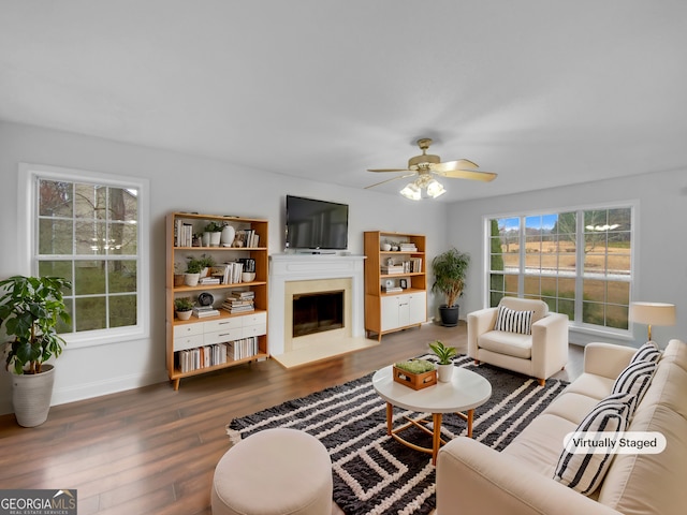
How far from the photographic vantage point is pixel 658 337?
151 inches

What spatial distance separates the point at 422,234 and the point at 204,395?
4360 mm

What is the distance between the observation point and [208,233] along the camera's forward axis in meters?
3.29

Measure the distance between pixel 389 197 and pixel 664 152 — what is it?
10.9 feet

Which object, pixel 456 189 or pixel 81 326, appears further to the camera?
pixel 456 189

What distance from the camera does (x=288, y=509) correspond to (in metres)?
1.23

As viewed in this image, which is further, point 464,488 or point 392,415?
point 392,415

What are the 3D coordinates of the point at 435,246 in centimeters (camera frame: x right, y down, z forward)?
(183, -22, 609)

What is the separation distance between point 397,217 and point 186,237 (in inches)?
139

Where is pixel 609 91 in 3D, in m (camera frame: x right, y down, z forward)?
(1.68, -1.05, 1.93)

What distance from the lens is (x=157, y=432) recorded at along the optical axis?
7.61ft

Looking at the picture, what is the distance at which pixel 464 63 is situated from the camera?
169 centimetres

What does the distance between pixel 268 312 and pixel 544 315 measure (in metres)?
3.26

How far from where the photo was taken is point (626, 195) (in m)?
4.06

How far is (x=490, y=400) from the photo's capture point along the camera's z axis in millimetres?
2799

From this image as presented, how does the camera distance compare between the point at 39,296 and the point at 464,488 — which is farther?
the point at 39,296

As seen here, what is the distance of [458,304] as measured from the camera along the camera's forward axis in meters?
6.06

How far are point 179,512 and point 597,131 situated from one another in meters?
3.95

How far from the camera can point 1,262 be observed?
2.48 m

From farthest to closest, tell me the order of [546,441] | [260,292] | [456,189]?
[456,189] → [260,292] → [546,441]

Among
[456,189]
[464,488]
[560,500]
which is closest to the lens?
[560,500]

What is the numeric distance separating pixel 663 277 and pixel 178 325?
5644 mm

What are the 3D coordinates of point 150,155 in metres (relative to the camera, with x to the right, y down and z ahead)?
(-1.96, -1.04, 3.11)
